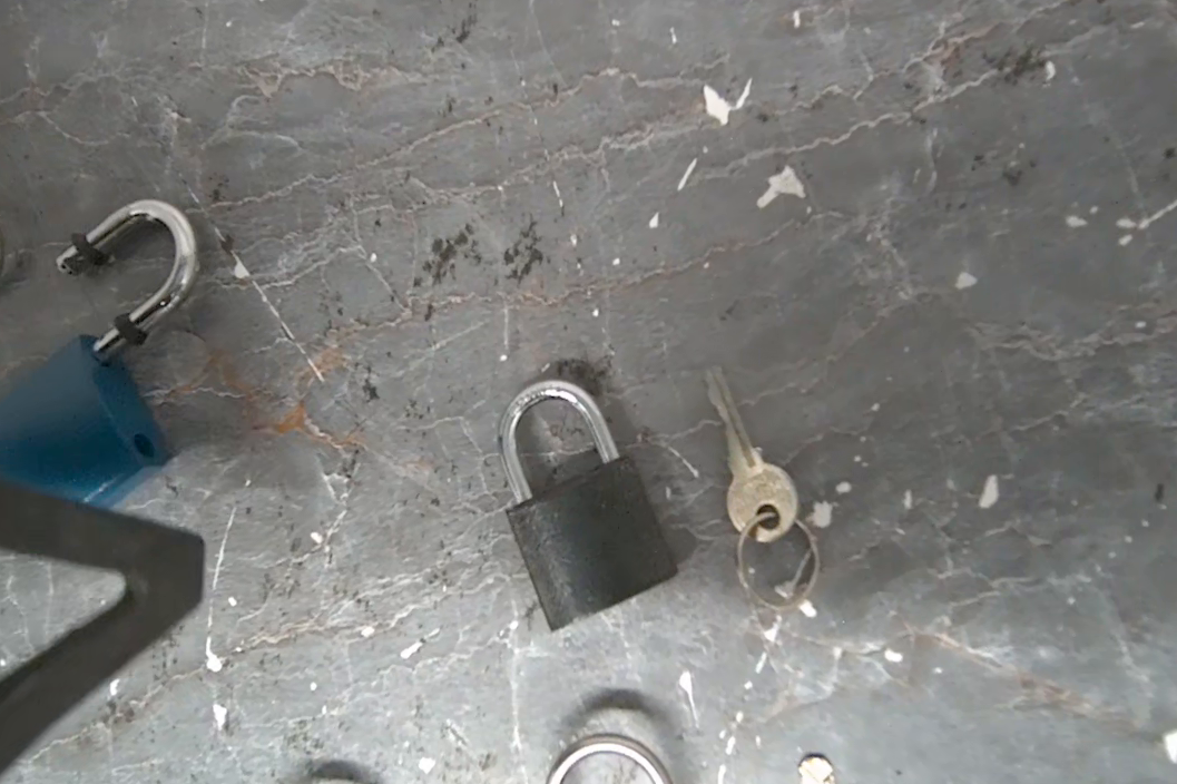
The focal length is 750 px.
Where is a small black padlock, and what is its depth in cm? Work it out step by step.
Pixel: (585, 529)
Endpoints: (509, 521), (635, 469)
Size in pixels = √((635 - 509)² + (521 - 469)²) = 136 px
Real size ≈ 3.1 cm
Distance from the camera = focal length · real size / size in pixels = 750 · 3.1 / 136 = 17.1 cm
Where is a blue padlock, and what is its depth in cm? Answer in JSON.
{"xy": [72, 441], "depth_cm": 18.4}
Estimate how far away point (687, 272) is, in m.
0.181
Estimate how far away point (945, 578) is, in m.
0.169
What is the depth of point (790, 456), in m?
0.175
